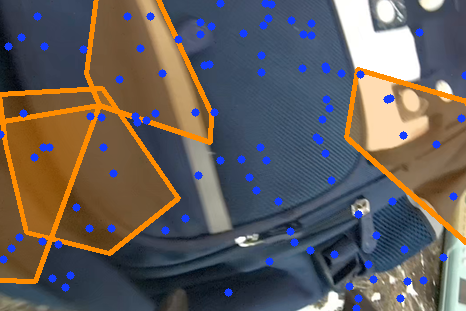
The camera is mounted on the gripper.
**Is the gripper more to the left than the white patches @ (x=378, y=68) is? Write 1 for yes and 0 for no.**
1

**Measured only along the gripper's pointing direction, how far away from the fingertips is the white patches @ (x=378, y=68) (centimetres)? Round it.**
13

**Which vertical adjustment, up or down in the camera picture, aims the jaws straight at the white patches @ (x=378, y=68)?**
up

